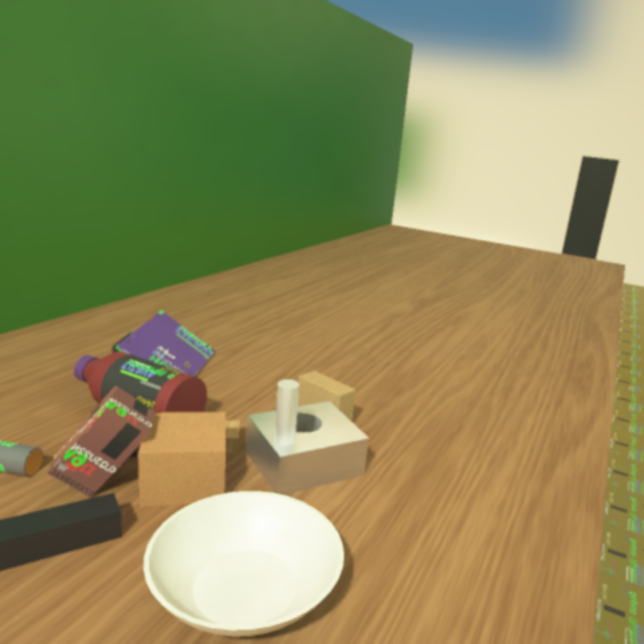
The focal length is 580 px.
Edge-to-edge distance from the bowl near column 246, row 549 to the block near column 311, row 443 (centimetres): 4.4
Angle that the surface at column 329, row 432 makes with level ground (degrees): 1
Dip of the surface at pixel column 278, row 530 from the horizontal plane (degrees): 45
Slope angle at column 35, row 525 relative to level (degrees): 1
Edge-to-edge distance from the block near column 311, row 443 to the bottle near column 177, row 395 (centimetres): 7.2
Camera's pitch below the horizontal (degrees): 19
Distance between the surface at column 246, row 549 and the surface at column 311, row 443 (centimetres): 11.6
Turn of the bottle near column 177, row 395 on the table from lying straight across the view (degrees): 30
